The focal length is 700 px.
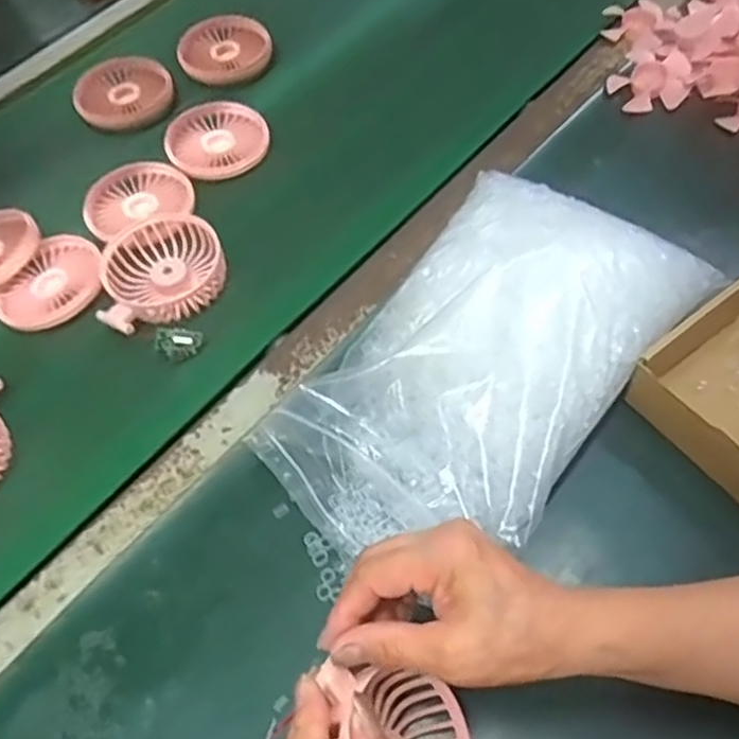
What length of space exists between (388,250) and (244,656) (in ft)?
1.046

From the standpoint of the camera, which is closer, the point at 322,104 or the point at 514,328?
the point at 514,328

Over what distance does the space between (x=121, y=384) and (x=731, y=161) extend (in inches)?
20.68

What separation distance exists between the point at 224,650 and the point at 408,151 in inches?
19.33

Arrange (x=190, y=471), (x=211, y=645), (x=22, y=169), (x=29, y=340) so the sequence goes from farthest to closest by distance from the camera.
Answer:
(x=22, y=169)
(x=29, y=340)
(x=190, y=471)
(x=211, y=645)

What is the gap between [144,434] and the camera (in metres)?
0.514

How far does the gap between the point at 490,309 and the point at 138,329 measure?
0.881 feet

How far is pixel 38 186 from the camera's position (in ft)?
2.307

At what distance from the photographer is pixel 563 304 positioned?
0.420 m

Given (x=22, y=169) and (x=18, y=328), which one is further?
(x=22, y=169)

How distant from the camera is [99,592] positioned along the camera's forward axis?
17.28 inches

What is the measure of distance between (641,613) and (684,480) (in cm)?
15.8

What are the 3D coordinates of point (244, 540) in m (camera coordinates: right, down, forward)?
(-0.077, 0.108, 0.442)

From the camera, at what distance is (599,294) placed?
16.60 inches

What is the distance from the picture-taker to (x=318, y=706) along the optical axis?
0.957ft

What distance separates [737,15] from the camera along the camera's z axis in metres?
0.648

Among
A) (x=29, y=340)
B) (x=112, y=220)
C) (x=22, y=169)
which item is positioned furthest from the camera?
(x=22, y=169)

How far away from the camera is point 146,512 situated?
0.468 metres

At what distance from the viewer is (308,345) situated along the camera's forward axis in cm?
52.7

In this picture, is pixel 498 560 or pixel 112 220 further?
pixel 112 220

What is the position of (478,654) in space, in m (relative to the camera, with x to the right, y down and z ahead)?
(0.047, 0.122, 0.289)

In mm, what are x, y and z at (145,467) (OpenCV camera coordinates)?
(-152, 69, 498)

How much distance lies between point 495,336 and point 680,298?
142 millimetres
